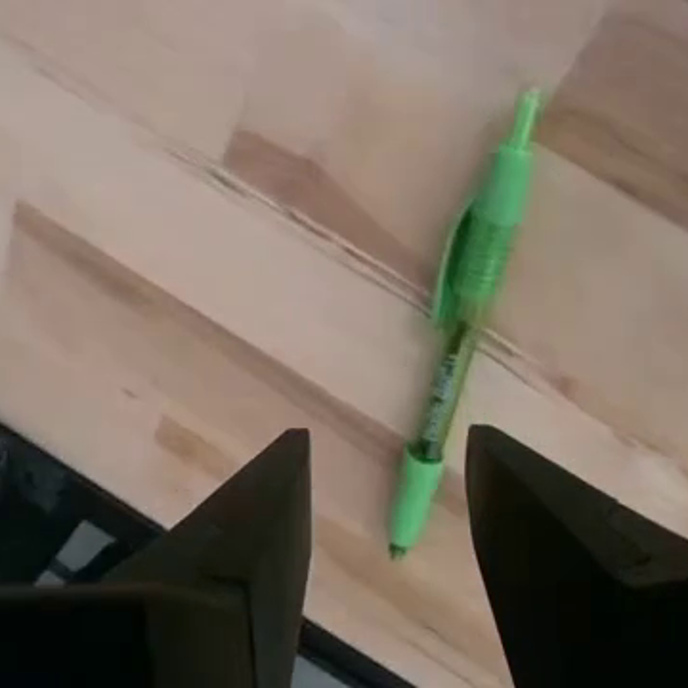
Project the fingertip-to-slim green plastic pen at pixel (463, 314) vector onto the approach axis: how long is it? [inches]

2.1

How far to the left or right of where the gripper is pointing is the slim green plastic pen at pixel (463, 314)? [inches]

right: 0.9

